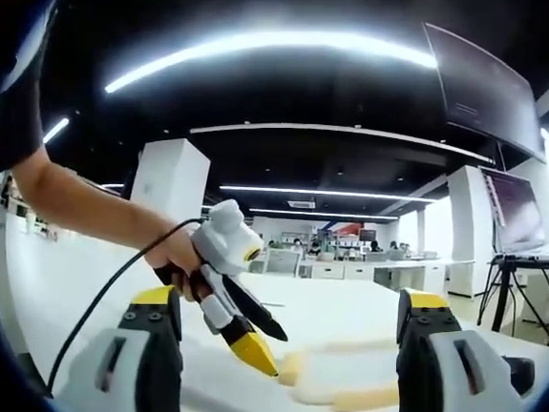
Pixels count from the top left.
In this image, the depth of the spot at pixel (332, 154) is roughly 3.46 meters.
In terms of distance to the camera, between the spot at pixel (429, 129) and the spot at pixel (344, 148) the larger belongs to the spot at pixel (344, 148).
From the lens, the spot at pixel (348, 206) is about 5.15 meters away.
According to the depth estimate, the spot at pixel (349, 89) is 2.00 meters from the camera.
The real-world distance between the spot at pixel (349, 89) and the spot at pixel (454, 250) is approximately 3.78 meters.
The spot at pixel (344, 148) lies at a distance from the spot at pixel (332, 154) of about 0.28 meters.
